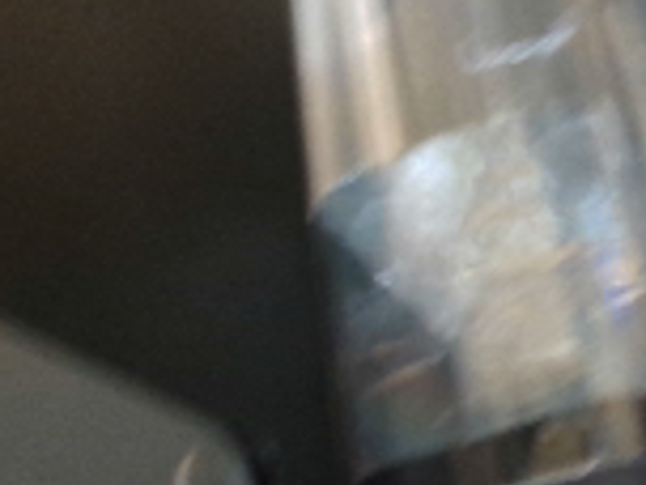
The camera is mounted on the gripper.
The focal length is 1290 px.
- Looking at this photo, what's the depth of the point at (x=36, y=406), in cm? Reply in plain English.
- Seen from the camera, the point at (x=36, y=406) lies at a depth of 20.5 cm.
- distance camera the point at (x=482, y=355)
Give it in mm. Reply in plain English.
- The point at (x=482, y=355) lies at roughly 271 mm from the camera.
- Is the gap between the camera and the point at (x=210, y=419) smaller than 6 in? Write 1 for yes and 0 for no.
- 0
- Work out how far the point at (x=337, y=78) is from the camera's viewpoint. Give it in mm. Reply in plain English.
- The distance from the camera to the point at (x=337, y=78) is 324 mm.
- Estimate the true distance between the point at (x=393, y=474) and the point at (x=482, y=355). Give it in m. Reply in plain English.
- Straight-line distance, the point at (x=393, y=474) to the point at (x=482, y=355): 0.031 m.
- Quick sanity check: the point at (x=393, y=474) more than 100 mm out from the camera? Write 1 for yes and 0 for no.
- 1
